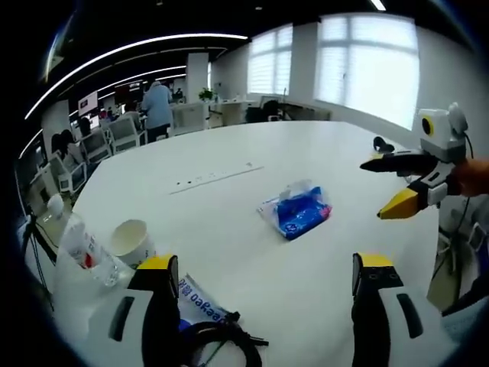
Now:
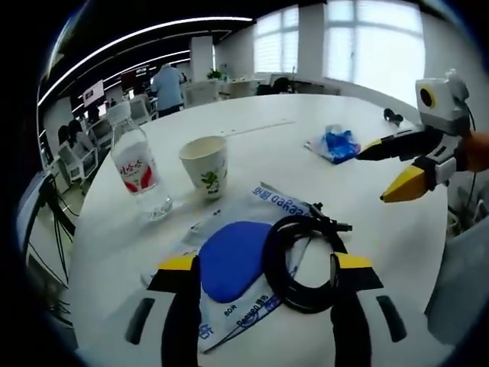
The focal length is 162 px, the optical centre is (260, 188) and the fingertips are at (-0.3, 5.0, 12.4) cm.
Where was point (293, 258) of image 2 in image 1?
[202, 357]
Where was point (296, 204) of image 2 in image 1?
[212, 308]
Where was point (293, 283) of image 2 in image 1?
out of view
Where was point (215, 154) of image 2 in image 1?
[135, 249]
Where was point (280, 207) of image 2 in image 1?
[198, 307]
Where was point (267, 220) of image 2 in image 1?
[187, 317]
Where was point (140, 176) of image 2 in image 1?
[83, 260]
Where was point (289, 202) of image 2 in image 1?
[207, 305]
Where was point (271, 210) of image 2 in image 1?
[191, 308]
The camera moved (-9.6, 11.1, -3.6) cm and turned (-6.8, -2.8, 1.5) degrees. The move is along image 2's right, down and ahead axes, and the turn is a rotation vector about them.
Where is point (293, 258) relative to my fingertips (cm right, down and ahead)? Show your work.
Same point in image 1: (202, 357)
Lens distortion: too large to triangulate
Estimated depth ≈ 16.7 cm
Right of the camera ≈ 3.7 cm
Down from the camera ≈ 7.8 cm
From the fingertips = (right, down, depth) − fingertips = (3.7, 7.8, 16.7) − (-0.3, 5.0, 12.4) = (4.0, 2.8, 4.3) cm
Would closing now pinch that exact spot? no
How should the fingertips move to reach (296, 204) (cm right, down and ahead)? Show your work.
Same point in image 1: (212, 308)
Lens distortion: too large to triangulate
Estimated depth ≈ 21.2 cm
Right of the camera = (x − centre x) × depth ÷ focal length = (296 − 260) × 21.2 ÷ 162 = 4.7 cm
Down from the camera = (y − centre y) × depth ÷ focal length = (204 − 188) × 21.2 ÷ 162 = 2.1 cm
From the fingertips = (right, down, depth) − fingertips = (4.7, 2.1, 21.2) − (-0.3, 5.0, 12.4) = (5.0, -2.9, 8.8) cm
Would closing now pinch that exact spot? no
